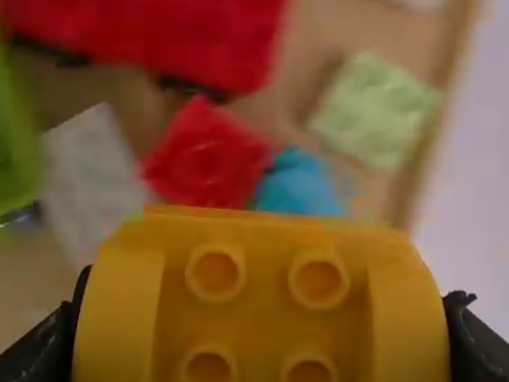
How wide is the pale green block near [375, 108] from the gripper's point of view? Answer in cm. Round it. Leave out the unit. 3
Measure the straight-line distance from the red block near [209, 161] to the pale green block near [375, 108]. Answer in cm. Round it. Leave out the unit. 6
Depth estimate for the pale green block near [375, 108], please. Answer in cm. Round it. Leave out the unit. 17
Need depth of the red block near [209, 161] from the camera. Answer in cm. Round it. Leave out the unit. 17
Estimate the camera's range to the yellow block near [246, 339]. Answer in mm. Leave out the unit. 81
